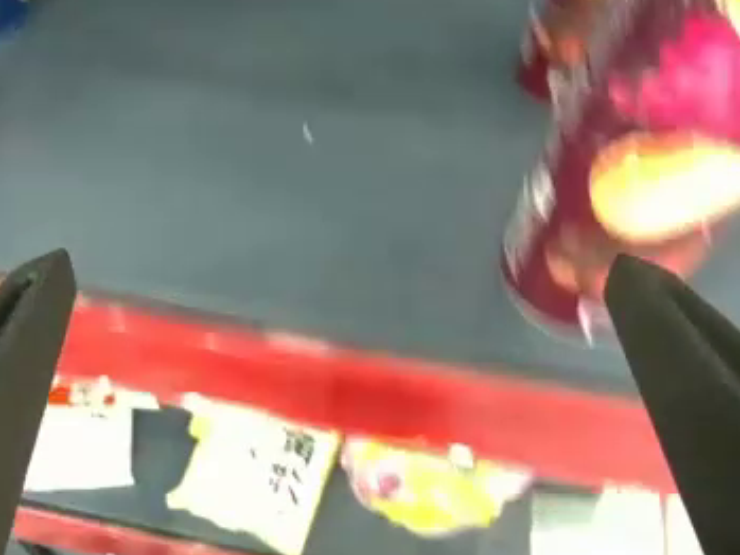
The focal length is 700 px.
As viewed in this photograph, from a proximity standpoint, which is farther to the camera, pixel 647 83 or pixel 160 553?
pixel 160 553

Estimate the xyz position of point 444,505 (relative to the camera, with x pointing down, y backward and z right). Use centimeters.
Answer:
(19.8, -60.5, 6.2)

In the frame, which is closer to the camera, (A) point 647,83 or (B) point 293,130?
(A) point 647,83

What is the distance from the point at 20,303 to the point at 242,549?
0.57m

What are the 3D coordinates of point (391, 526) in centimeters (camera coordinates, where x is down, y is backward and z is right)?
(23.3, -64.5, 1.8)

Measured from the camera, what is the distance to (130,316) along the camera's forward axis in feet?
0.90

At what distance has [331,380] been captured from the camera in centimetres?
28.2

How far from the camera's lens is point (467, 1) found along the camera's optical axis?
1.395 feet

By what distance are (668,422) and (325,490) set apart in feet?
1.90

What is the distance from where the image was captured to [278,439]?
65.1 centimetres

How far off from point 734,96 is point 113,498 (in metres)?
0.61

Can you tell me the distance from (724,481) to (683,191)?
0.14 meters

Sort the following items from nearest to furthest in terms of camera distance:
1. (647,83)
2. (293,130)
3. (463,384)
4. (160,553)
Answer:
(647,83) → (463,384) → (293,130) → (160,553)

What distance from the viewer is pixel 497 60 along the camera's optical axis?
1.286ft

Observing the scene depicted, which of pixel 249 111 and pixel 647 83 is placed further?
pixel 249 111

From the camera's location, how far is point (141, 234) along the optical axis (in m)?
0.30

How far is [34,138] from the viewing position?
12.84 inches

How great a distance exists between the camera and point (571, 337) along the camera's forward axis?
0.29 metres

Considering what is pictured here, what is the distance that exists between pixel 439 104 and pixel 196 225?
144 mm

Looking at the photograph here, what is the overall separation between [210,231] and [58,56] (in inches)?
6.13

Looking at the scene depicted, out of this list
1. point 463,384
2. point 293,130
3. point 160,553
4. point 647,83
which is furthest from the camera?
point 160,553

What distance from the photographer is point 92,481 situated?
2.049 feet

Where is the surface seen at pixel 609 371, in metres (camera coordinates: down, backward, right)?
(0.037, -0.279, 0.090)
